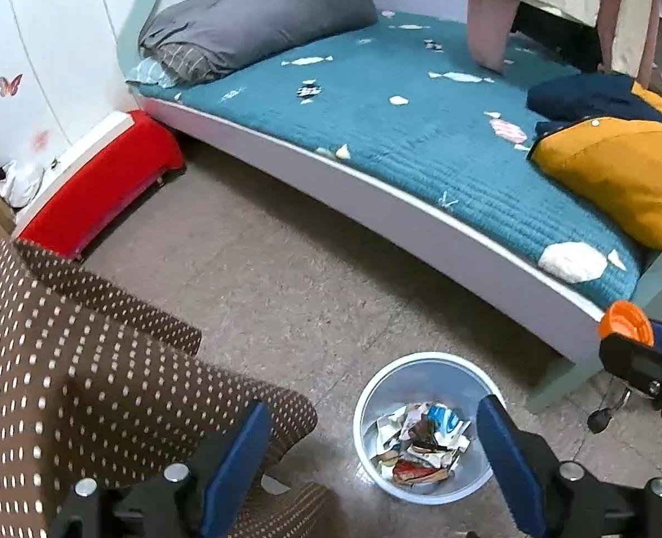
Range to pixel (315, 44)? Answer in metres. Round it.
That's 1.09 metres.

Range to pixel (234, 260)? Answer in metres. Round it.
That's 1.05 metres.

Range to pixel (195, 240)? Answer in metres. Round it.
That's 1.14 metres.

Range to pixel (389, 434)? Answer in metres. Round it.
That's 0.63 metres.

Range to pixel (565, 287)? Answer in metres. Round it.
That's 0.40 metres.

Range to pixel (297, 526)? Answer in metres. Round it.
That's 0.30 metres.

